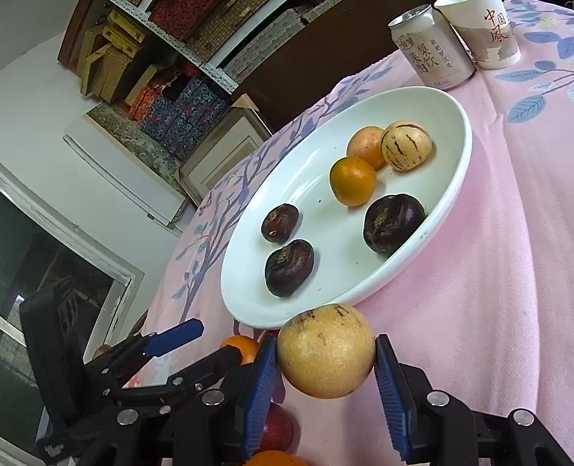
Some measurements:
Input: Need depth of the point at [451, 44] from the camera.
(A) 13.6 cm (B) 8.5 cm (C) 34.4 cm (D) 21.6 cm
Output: D
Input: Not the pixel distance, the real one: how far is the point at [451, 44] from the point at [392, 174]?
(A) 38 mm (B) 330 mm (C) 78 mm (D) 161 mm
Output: D
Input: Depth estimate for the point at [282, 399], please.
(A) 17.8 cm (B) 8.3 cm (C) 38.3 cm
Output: A
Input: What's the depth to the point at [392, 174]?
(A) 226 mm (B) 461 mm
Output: A
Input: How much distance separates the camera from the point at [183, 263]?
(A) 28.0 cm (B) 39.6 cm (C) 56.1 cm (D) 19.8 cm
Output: C
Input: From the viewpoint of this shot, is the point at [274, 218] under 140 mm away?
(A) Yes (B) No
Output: B
